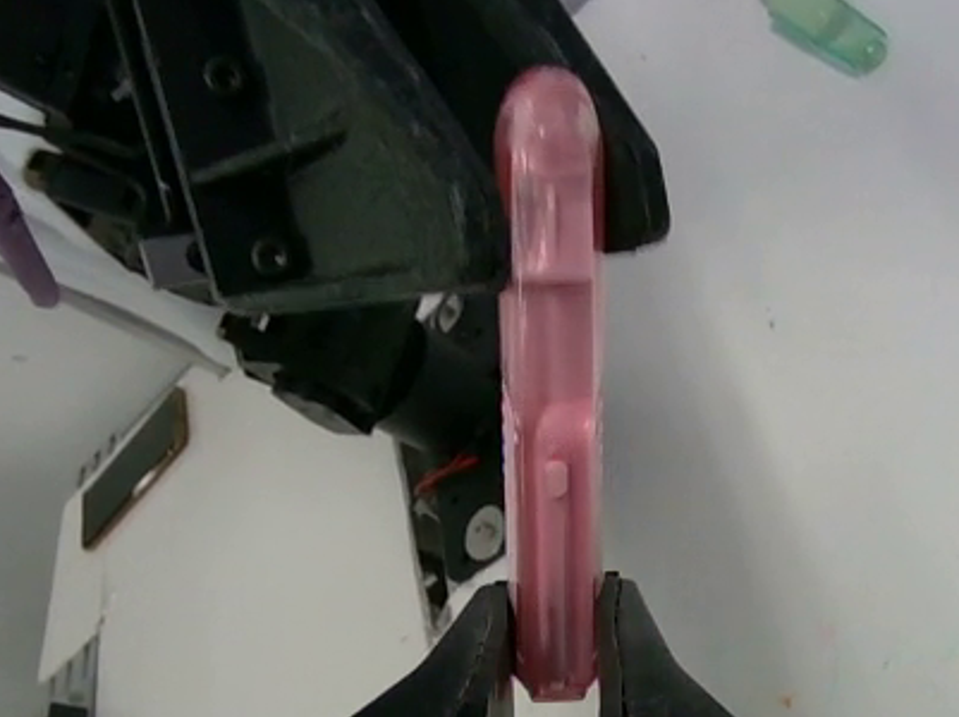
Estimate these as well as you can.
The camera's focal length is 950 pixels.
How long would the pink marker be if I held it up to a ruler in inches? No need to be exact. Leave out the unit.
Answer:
3
